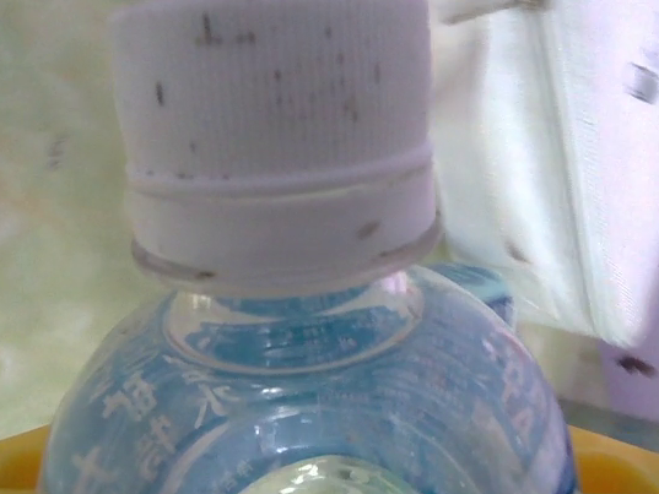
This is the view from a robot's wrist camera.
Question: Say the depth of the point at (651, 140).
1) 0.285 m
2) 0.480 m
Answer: 1)

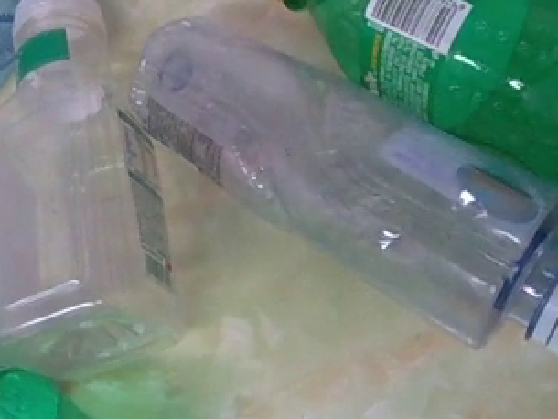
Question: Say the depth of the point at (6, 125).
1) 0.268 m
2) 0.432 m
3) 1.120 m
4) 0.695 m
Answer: 1)

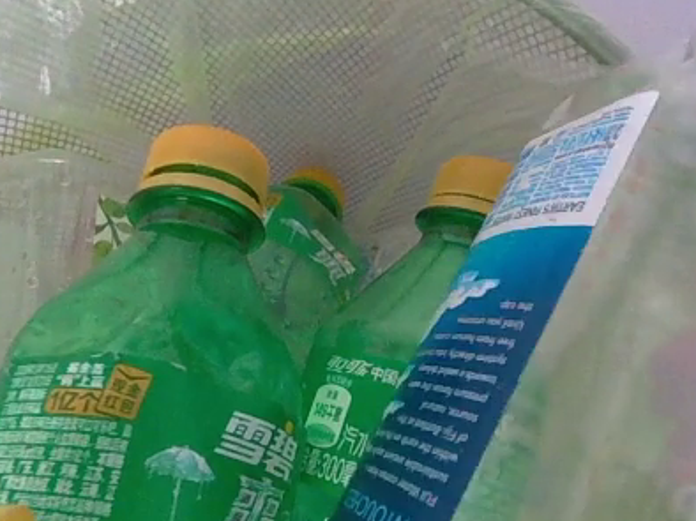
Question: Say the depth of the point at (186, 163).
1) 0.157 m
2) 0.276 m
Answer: 1)

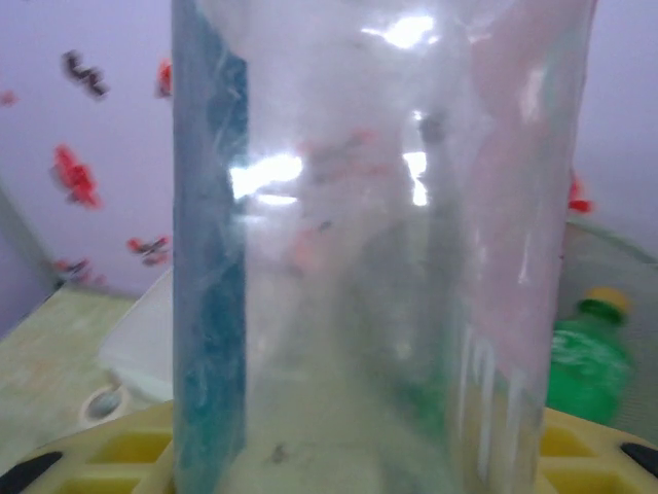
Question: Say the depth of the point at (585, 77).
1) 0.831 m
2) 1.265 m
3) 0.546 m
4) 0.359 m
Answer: 4)

